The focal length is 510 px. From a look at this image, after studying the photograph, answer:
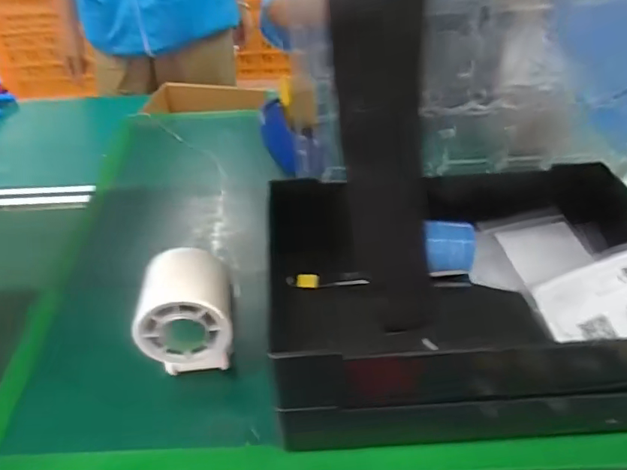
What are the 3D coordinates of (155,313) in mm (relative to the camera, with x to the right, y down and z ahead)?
(-100, 50, 316)

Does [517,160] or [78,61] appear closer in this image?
[517,160]

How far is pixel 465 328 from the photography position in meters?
0.355

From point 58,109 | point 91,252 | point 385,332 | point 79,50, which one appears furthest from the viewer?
point 79,50

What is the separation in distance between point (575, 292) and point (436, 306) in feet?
0.292

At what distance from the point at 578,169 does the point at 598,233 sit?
53 mm

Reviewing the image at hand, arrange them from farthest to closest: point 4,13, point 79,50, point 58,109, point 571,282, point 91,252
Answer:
point 4,13 → point 79,50 → point 58,109 → point 91,252 → point 571,282

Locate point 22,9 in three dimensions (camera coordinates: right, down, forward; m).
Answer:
(-0.901, -0.697, 1.522)

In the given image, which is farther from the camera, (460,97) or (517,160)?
(517,160)

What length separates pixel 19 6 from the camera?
1517 millimetres

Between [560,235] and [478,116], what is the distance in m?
0.115

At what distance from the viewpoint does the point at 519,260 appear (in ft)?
1.209

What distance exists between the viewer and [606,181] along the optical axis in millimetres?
386

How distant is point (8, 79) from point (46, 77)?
110 millimetres

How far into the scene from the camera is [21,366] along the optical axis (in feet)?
1.265

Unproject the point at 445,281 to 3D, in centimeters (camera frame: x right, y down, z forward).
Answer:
(9.6, 3.4, 37.3)

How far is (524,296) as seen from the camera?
34.7 cm

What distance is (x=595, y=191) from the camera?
394mm

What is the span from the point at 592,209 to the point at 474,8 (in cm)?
19.9

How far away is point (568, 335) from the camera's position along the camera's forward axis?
1.032ft

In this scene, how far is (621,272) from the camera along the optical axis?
319mm

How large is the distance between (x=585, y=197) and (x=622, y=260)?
0.088 m
